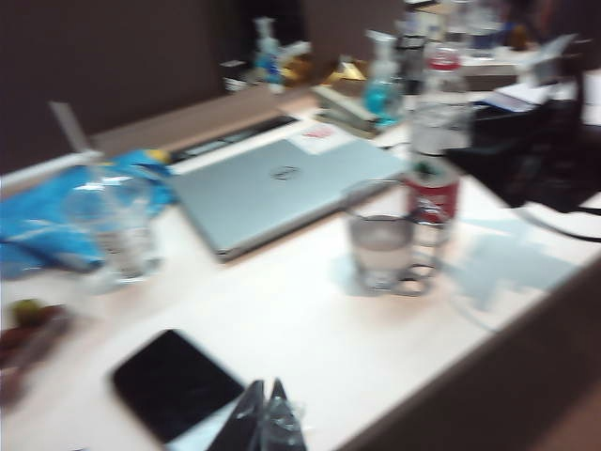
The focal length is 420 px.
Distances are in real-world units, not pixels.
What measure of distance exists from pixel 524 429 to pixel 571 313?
0.46 metres

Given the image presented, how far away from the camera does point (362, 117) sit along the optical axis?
30.35 inches

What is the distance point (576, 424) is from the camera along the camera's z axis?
1075 mm

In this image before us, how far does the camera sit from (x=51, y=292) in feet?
1.73

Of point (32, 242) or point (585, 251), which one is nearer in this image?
point (585, 251)

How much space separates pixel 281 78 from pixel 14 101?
0.54 meters

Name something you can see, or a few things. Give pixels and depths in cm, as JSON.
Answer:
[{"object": "phone", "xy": [173, 381], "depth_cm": 39.9}]

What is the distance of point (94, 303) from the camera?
1.651ft

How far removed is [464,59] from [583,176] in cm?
79.4

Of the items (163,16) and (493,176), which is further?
(163,16)

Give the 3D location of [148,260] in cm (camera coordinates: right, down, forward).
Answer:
(-19.4, 4.1, 52.0)

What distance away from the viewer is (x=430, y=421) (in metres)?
1.13

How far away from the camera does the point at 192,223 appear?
0.62 meters

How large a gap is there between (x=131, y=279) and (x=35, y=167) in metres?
0.40

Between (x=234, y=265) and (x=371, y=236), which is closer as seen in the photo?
(x=371, y=236)

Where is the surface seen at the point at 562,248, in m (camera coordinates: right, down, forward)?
(0.298, 0.026, 0.504)

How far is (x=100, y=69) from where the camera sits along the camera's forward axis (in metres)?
0.75

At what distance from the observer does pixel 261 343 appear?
43.5 centimetres
